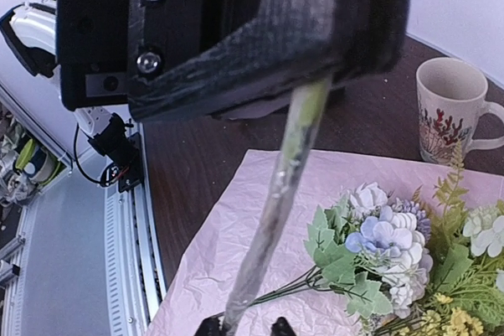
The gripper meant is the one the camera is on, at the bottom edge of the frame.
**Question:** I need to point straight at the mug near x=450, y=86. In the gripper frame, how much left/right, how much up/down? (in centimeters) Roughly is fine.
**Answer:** It's 28 cm to the right and 8 cm up in the gripper's frame.

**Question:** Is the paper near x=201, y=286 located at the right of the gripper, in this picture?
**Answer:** no

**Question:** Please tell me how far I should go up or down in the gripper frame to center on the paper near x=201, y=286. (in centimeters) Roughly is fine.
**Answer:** It's 21 cm down in the gripper's frame.

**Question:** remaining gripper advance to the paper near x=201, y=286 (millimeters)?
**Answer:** Roughly 225 mm.

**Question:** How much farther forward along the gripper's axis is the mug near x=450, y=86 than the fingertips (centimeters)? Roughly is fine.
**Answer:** 26 cm more.

